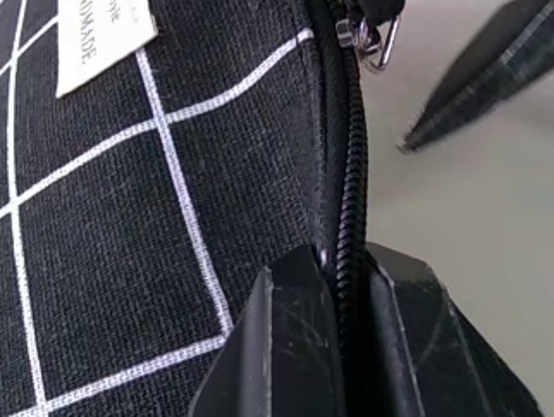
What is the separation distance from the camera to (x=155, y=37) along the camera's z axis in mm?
150

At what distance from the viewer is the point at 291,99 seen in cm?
11.8

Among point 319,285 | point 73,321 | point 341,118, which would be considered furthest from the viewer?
point 73,321

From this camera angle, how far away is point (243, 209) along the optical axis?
119mm

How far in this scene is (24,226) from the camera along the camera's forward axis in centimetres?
15.1

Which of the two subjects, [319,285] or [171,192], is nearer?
[319,285]

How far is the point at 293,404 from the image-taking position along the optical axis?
62mm

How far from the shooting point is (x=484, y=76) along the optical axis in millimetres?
160

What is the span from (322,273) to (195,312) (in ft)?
0.132

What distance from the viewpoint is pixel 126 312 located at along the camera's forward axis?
12.4 centimetres

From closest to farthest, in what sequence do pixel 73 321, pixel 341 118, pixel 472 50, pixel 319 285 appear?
pixel 319 285 → pixel 341 118 → pixel 73 321 → pixel 472 50

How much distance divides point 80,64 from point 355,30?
0.076m

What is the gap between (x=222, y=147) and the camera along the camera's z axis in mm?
127

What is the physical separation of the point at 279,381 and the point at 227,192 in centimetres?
6.3

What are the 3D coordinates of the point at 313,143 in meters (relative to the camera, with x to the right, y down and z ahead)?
(0.006, -0.010, 0.109)

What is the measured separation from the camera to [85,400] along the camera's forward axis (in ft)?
0.396

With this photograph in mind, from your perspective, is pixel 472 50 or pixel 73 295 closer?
pixel 73 295

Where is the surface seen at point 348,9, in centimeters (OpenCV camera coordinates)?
(1.3, -3.5, 12.2)

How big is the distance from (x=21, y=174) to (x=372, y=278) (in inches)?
4.24

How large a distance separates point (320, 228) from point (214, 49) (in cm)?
5.8

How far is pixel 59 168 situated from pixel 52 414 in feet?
0.182

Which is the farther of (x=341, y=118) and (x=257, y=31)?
(x=257, y=31)

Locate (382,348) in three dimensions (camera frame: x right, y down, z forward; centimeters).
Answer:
(1.1, 1.5, 7.0)
